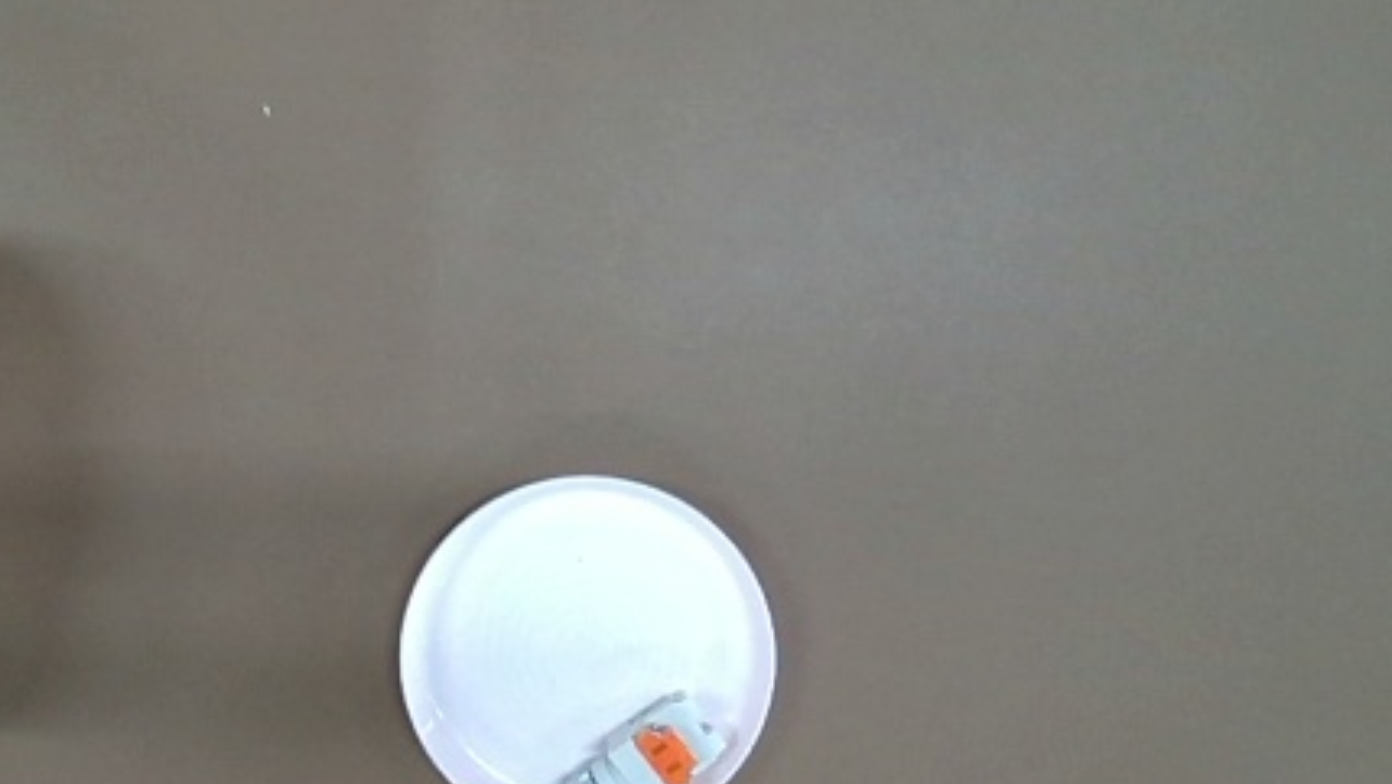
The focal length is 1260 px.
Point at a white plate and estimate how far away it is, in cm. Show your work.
Pixel: (580, 600)
Edges: (401, 660), (775, 660)
Span in pixels = 775 - 401 = 374 px
Real span ≈ 18.5 cm
Distance from the camera = focal length * real span / span in pixels = 1260 * 18.5 / 374 = 62.3 cm
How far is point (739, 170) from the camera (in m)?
0.601
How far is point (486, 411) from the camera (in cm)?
62.4
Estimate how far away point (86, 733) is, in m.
0.660
